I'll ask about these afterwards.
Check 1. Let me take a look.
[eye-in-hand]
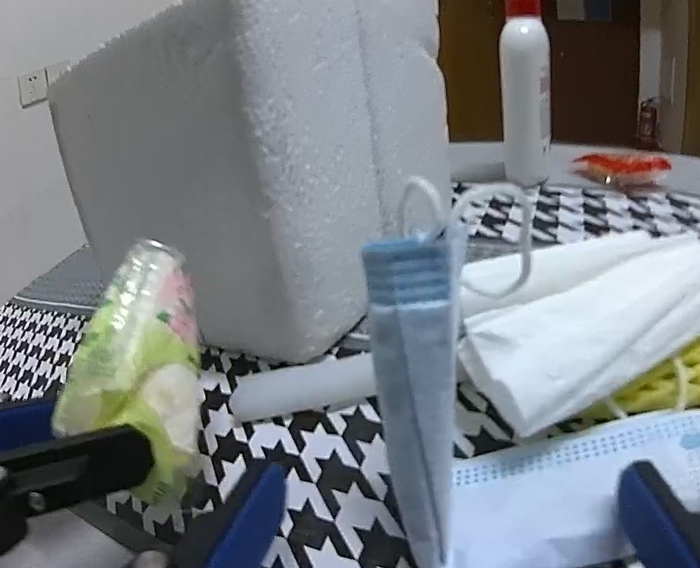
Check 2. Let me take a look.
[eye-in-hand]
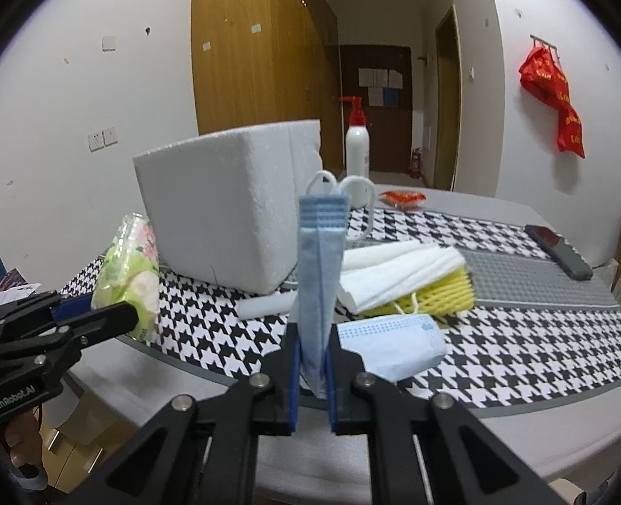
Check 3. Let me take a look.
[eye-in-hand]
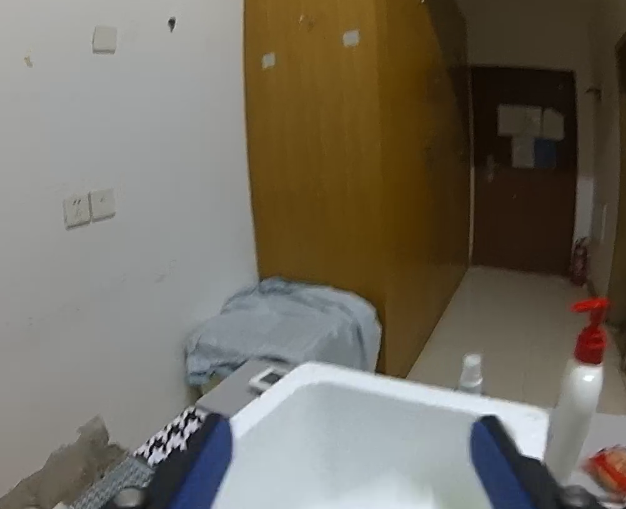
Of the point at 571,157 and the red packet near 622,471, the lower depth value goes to the red packet near 622,471.
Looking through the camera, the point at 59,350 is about 0.841 meters away.
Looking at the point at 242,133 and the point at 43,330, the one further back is the point at 242,133.
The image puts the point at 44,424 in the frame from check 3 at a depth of 0.769 meters.
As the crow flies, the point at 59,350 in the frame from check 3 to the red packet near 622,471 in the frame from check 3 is 1.156 meters.
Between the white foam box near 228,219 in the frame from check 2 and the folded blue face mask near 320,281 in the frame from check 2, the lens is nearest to the folded blue face mask.
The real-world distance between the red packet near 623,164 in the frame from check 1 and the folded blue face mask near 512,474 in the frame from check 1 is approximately 0.309 meters.
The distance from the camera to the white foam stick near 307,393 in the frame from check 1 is 0.174 meters.
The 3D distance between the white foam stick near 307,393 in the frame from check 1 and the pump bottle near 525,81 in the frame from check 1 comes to 0.277 meters.
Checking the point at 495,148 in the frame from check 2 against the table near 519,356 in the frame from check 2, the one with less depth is the table near 519,356 in the frame from check 2.
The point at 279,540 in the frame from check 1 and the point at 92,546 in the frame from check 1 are 0.075 meters apart.
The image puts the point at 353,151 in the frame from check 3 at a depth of 1.288 meters.
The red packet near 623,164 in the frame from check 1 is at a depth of 0.324 meters.
